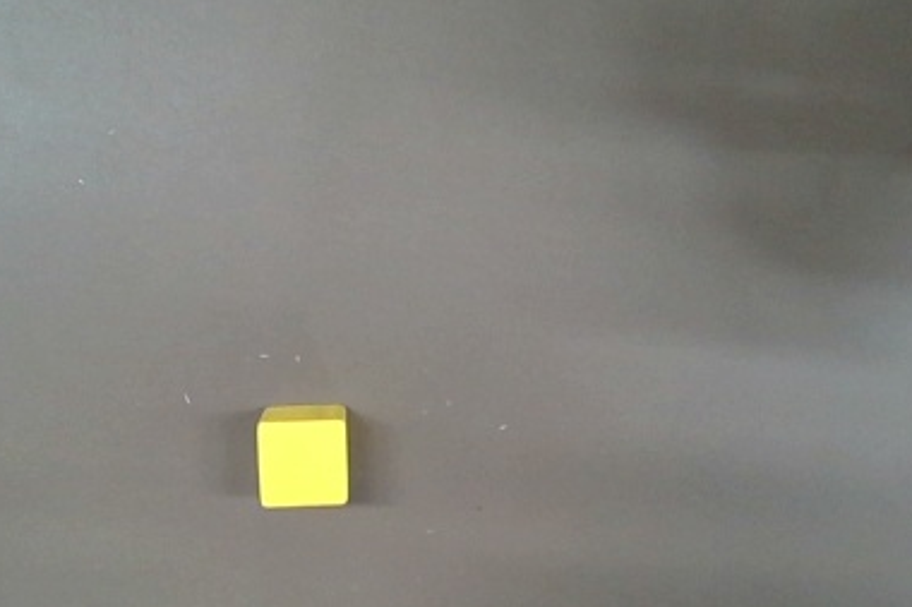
The span of the yellow block at [306, 442] from edge to edge is 4.8 cm.
The scene depth at the yellow block at [306, 442] is 51.5 cm.
